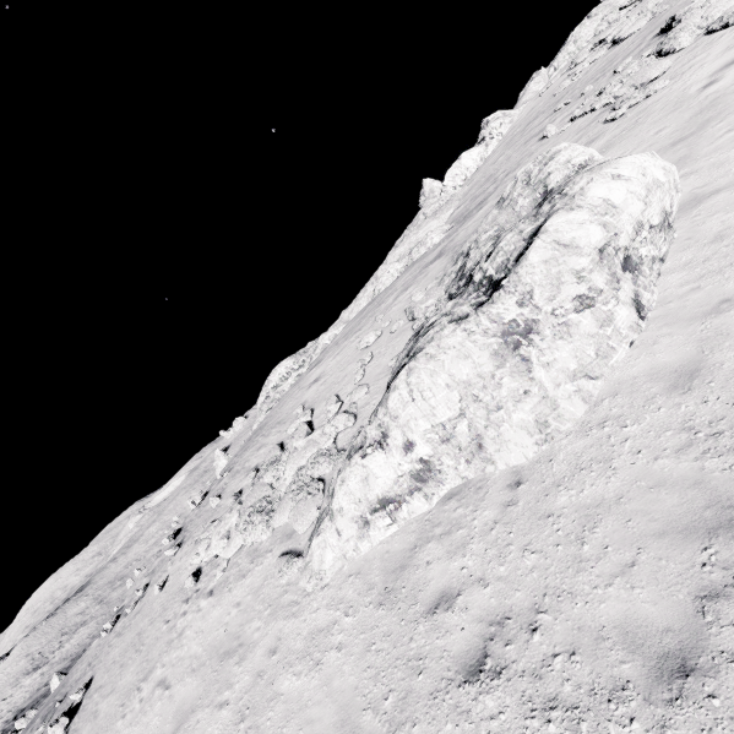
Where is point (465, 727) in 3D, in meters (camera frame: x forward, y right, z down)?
(4.68, 1.15, 4.27)

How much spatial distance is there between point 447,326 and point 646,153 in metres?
5.17

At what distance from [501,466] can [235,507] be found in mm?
9495

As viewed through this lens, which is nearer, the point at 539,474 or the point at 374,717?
the point at 374,717

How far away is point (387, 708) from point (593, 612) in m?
3.12

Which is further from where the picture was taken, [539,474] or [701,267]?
[701,267]

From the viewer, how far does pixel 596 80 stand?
22.2 metres

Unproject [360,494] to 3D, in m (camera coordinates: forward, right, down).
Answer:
(8.39, -0.15, 2.73)

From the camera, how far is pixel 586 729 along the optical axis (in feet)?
13.0

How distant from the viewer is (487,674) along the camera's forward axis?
496 cm

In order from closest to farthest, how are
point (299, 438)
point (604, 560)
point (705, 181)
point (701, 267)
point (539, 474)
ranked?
1. point (604, 560)
2. point (539, 474)
3. point (701, 267)
4. point (705, 181)
5. point (299, 438)

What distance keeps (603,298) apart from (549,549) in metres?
4.61

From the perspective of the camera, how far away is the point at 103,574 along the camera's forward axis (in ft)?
240

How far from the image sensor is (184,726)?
26.0 ft

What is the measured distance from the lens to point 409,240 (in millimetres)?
24757

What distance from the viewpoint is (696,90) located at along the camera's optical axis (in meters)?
13.3

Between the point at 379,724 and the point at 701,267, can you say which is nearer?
the point at 379,724

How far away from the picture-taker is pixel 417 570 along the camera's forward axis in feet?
22.7

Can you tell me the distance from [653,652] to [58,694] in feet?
69.8

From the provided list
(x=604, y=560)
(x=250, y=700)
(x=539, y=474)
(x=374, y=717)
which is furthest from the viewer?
(x=250, y=700)

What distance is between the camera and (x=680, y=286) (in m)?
7.85

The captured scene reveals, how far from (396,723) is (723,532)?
468 centimetres

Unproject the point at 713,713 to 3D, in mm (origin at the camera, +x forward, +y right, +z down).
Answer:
(3529, 3049, 3055)
